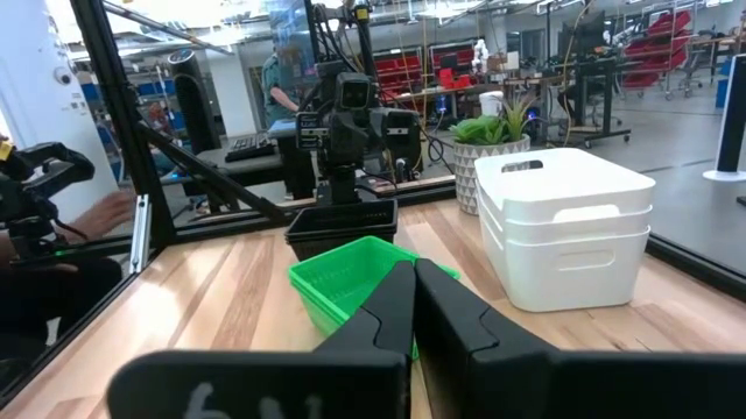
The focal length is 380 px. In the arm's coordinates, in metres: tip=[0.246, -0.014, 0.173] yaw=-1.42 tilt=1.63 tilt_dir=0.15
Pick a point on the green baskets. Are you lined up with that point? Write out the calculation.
Green baskets: at (344, 279)
Going straight down, the gripper lands: below the image
Offset right in the image ≈ -0.072 m
Offset up in the image ≈ 0.309 m
Image right, in the arm's axes = (cos(yaw), sin(yaw)) = (cos(-1.42), sin(-1.42)) = (0.150, -0.989)
Image up, in the arm's axes = (-sin(yaw), cos(yaw)) = (0.989, 0.150)
Move = offset right × image right + offset up × image up = -0.072 × (0.150, -0.989) + 0.309 × (0.989, 0.150) = (0.295, 0.118) m
Target = tip + move = (0.246, -0.014) + (0.295, 0.118) = (0.541, 0.104) m
Distance to move = √(0.295² + 0.118²) = 0.318 m
Lined up (within 0.02 m)? 0.318 ≥ 0.02, so no
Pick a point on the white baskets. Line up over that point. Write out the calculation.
White baskets: at (564, 221)
Going straight down, the gripper lands: below the image
Offset right in the image ≈ 0.154 m
Offset up in the image ≈ 0.237 m
Image right, in the arm's axes = (cos(yaw), sin(yaw)) = (cos(-1.42), sin(-1.42)) = (0.150, -0.989)
Image up, in the arm's axes = (-sin(yaw), cos(yaw)) = (0.989, 0.150)
Move = offset right × image right + offset up × image up = 0.154 × (0.150, -0.989) + 0.237 × (0.989, 0.150) = (0.257, -0.117) m
Target = tip + move = (0.246, -0.014) + (0.257, -0.117) = (0.503, -0.131) m
Distance to move = √(0.257² + (-0.117)²) = 0.282 m
Lined up to begin with (within 0.02 m)? 0.282 ≥ 0.02, so no
